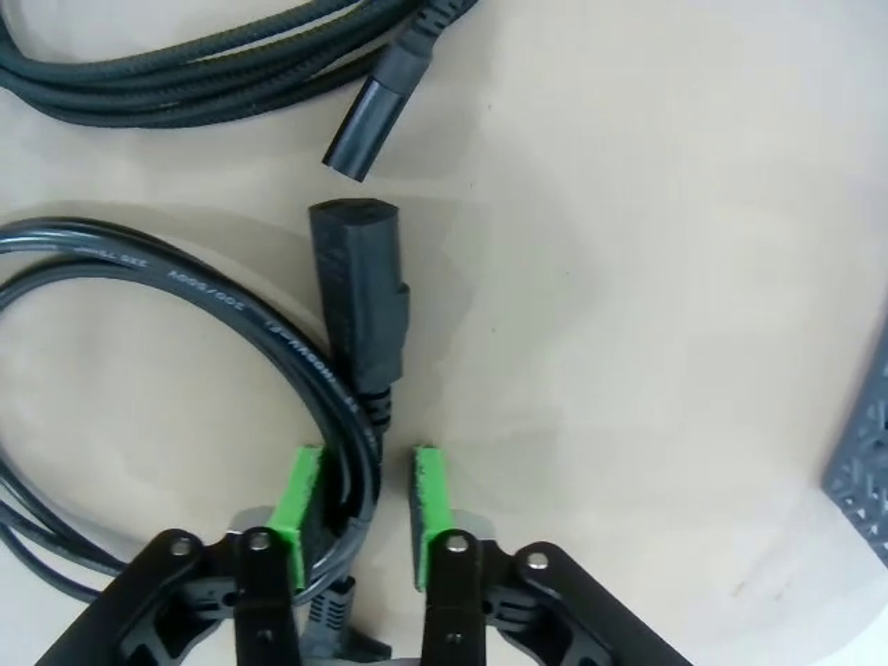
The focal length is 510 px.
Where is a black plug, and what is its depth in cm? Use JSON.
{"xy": [354, 297], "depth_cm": 11.1}
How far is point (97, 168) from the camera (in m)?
0.104
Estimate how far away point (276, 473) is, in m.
0.148
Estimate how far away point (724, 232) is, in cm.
13.9
